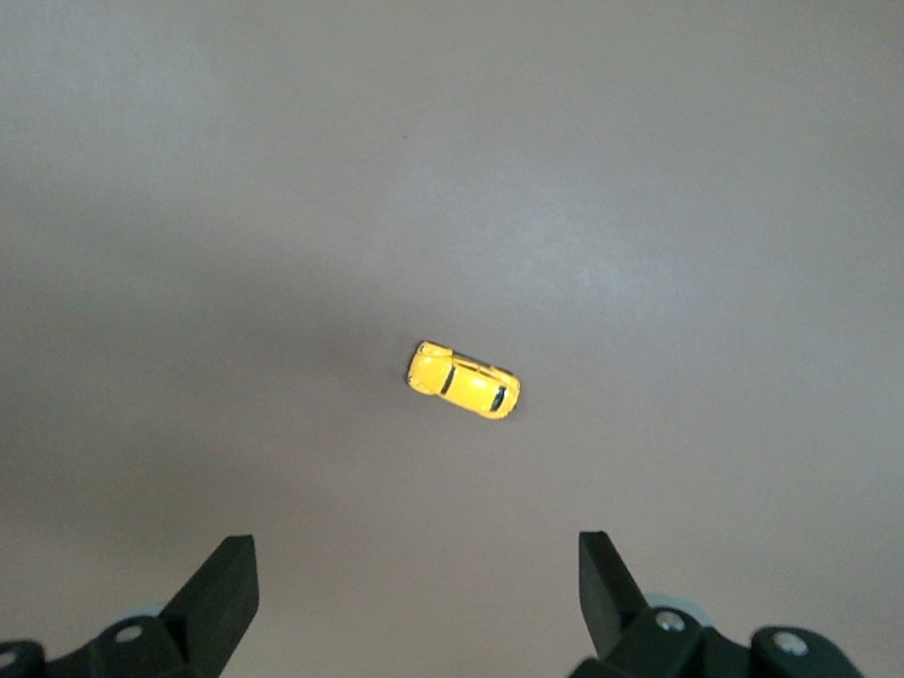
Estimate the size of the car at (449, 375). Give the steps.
Real size ≈ 10.4 cm
Endpoints: (411, 361), (517, 402)
Size in pixels = √((517 - 411)² + (402 - 361)²) = 114 px
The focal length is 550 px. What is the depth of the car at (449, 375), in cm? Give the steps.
Depth = focal length · real size / size in pixels = 550 · 10.4 / 114 = 50.2 cm
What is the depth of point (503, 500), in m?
0.549
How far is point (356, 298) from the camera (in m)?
0.523
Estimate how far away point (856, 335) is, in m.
0.519
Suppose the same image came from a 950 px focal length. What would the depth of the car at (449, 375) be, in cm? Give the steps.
Depth = focal length · real size / size in pixels = 950 · 10.4 / 114 = 86.7 cm
